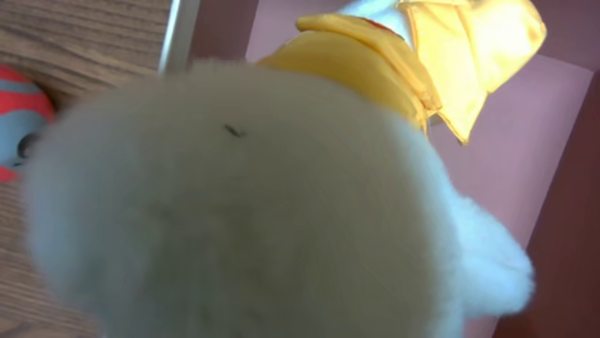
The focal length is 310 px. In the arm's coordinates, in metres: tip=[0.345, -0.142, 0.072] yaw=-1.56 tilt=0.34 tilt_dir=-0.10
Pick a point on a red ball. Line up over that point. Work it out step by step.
Red ball: pixel (25, 106)
Spot straight below the gripper: (293, 213)
Gap right in the picture ~ -0.117 m
Gap up in the picture ~ 0.055 m
Picture right, in the arm's axes = (cos(yaw), sin(yaw)) = (cos(-1.56), sin(-1.56)) = (0.011, -1.000)
Picture up, in the arm's axes = (-sin(yaw), cos(yaw)) = (1.000, 0.011)
Move = gap right * picture right + gap up * picture up = -0.117 * (0.011, -1.000) + 0.055 * (1.000, 0.011) = (0.054, 0.118) m
New position = tip + move = (0.345, -0.142) + (0.054, 0.118) = (0.399, -0.024) m
Length of the move = sqrt(0.054**2 + 0.118**2) = 0.130 m
Lined up already (within 0.02 m)? 0.130 >= 0.02, so no
